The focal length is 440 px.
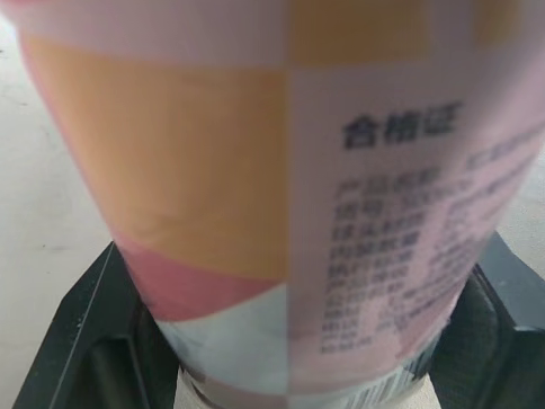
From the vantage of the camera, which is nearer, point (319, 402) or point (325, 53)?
point (325, 53)

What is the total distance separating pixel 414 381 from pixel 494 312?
18 mm

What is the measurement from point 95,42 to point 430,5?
0.106ft

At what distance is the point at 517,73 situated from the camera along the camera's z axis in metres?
0.047

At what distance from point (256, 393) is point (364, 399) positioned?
0.016m

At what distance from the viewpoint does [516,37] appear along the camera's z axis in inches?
1.74

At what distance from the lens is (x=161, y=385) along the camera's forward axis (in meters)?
0.067

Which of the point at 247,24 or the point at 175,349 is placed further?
the point at 175,349

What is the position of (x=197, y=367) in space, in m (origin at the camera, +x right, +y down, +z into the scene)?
(-0.011, 0.024, 0.066)

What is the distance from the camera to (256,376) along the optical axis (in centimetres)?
6.0

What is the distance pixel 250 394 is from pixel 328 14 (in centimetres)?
5.1

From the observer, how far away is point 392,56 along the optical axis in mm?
41

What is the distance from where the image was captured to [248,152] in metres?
0.046

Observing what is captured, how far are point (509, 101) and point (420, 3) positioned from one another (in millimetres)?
18

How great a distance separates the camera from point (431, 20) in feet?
0.131

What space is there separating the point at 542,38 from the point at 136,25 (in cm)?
4.1

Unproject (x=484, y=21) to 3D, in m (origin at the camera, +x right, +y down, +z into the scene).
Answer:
(0.020, -0.017, 0.042)

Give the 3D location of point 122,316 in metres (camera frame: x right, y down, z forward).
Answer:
(-0.021, 0.015, 0.061)

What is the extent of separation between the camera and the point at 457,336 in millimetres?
68

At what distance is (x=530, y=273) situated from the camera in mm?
64

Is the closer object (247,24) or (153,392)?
(247,24)
